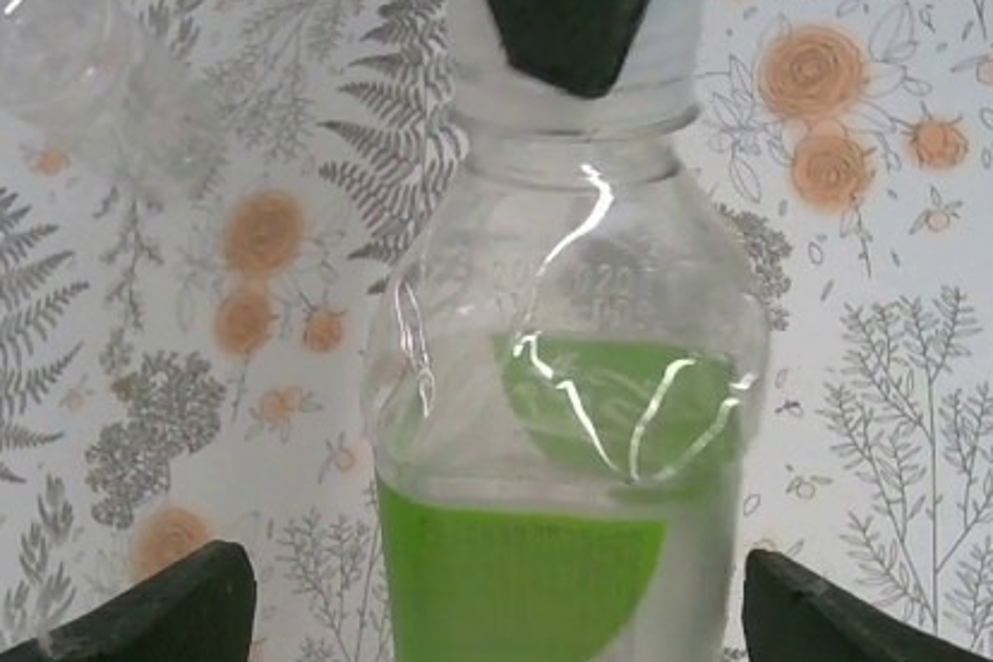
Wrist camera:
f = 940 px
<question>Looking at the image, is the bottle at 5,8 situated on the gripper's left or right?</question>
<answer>left</answer>
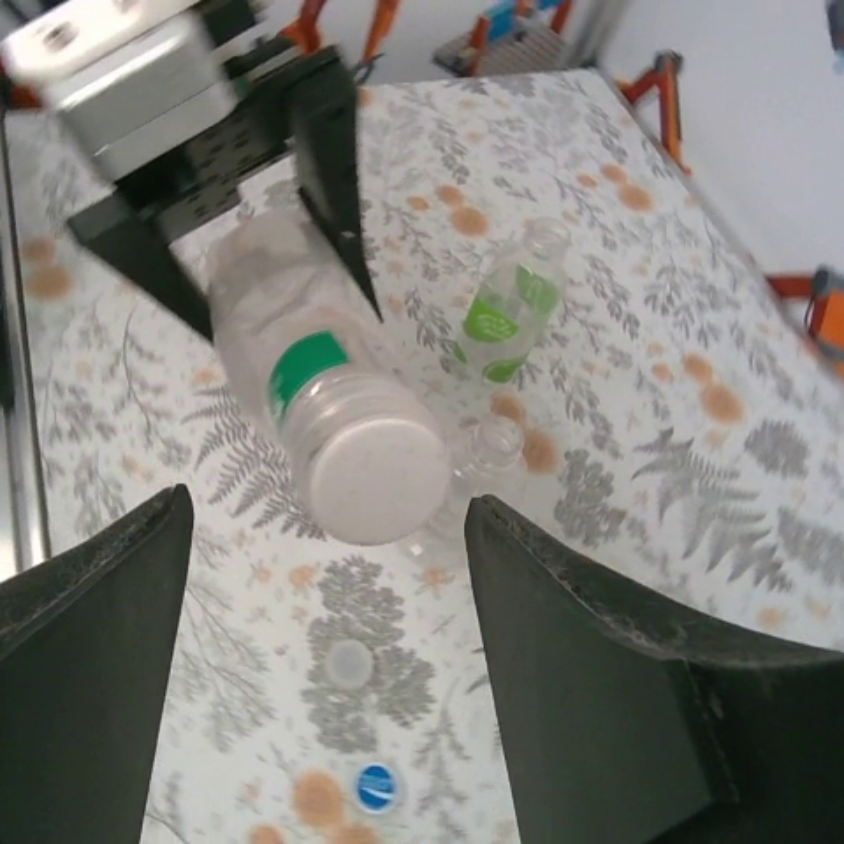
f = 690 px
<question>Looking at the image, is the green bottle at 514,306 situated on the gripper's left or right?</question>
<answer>right</answer>
